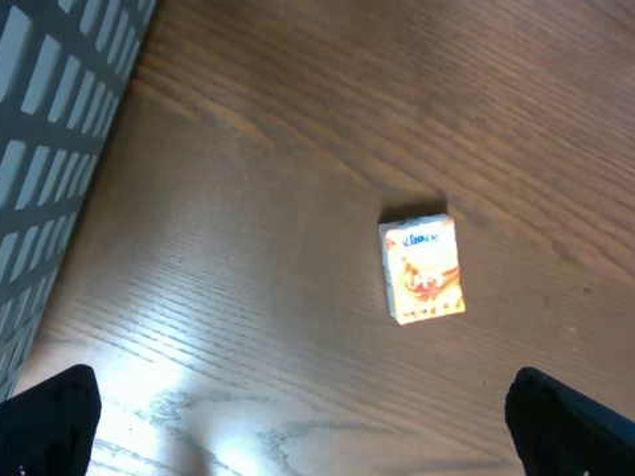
- Depth reading at the surface at (177, 328)?
A) 32.0 cm B) 54.9 cm
- A
- How far off is the table @ (192, 417) from whoever took this picture?
A) 67.4 cm B) 32.9 cm C) 16.0 cm
- B
- what depth is the surface at (339, 179) at
A) 5.6 cm B) 10.1 cm C) 18.2 cm D) 33.0 cm
- D
- Quick one: depth of the surface at (293, 358)?
A) 19.8 cm B) 33.8 cm C) 11.6 cm D) 6.8 cm
- B
